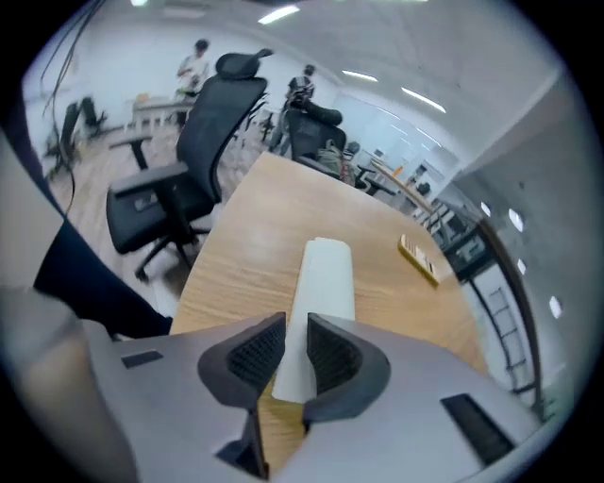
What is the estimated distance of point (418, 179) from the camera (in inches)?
178.02

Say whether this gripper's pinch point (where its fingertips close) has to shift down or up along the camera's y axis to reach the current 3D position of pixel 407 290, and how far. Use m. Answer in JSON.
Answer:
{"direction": "down", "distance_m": 0.032}

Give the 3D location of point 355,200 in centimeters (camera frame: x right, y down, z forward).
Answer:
(16.0, -12.3, 38.2)

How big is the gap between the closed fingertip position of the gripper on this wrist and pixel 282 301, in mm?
33

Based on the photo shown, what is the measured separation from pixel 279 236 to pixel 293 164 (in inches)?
11.60

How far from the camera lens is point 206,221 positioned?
1.208 m

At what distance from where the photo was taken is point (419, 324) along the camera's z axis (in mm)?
172

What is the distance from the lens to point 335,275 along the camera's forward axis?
14.5 centimetres

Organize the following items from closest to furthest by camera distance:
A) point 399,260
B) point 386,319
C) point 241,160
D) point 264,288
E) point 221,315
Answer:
1. point 221,315
2. point 264,288
3. point 386,319
4. point 399,260
5. point 241,160

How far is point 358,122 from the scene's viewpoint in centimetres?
386.9

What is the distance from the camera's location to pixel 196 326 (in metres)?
0.095

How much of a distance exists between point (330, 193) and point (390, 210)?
0.286 meters

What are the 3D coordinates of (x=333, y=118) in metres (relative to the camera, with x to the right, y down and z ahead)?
(0.260, -0.950, 0.861)

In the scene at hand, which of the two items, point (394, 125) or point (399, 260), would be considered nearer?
point (399, 260)

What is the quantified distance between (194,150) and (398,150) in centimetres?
527.4

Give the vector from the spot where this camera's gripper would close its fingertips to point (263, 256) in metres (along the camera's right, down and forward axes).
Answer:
(-0.034, -0.038, 0.056)

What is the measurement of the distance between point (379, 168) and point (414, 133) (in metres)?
3.728

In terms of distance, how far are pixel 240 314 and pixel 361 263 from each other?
0.610ft

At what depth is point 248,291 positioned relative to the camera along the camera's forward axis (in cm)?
13.2

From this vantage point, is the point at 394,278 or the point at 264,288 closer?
the point at 264,288

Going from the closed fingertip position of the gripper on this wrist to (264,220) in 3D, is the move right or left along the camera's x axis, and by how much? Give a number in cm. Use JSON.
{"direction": "left", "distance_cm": 4.3}

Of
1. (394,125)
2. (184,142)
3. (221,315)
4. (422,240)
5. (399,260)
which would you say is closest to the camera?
(221,315)

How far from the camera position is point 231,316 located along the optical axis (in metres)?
0.112

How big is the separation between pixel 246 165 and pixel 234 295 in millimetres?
2367

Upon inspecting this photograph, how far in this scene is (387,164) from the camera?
12.366ft

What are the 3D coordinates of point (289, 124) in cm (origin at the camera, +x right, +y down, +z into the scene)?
(-6.4, -75.9, 75.7)

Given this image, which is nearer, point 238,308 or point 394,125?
point 238,308
